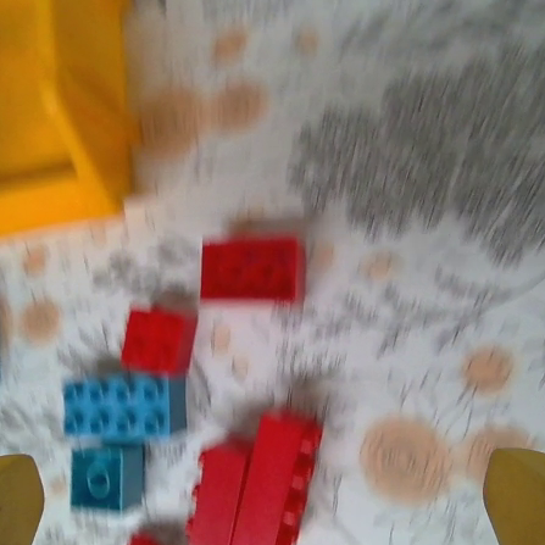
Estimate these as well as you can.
Q: In a right-to-left scan of the image, is the orange bin at (3, 128) met after or before the midpoint?
A: After
Q: Which vertical rule-of-thirds line is the orange bin at (3, 128) nearer to: right or left?
A: Left
